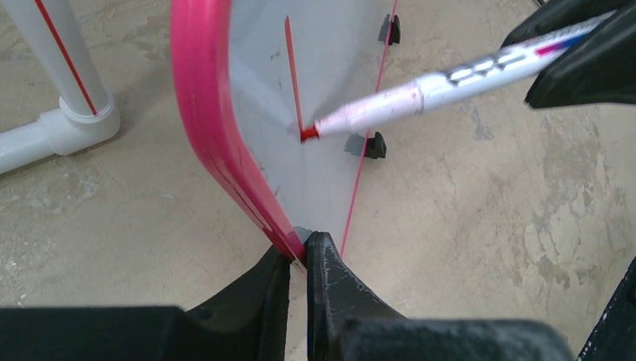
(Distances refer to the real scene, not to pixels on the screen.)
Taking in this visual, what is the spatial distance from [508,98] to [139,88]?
0.428m

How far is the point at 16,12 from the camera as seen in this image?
0.166 m

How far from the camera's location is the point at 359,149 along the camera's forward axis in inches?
14.14

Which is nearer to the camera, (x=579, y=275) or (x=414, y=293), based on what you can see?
(x=414, y=293)

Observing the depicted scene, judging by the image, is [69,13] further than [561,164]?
No

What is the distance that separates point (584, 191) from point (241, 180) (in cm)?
52.7

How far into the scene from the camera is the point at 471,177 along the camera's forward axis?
1.357 ft

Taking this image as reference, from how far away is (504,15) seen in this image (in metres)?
0.521

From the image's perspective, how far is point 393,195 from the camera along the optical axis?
37.4cm

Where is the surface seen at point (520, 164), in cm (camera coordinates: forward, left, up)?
(44.4, -24.5, 1.9)

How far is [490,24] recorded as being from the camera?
0.504 metres

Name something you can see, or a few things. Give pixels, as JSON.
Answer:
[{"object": "stroke", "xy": [293, 70]}]

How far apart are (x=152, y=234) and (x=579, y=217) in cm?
47.8

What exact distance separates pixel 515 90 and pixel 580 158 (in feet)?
0.415

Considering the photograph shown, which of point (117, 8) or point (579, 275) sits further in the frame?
point (579, 275)

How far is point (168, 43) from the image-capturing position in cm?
34.6

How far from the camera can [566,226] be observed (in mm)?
438

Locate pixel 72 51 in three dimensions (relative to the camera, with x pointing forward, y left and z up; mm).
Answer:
(197, 129, 68)
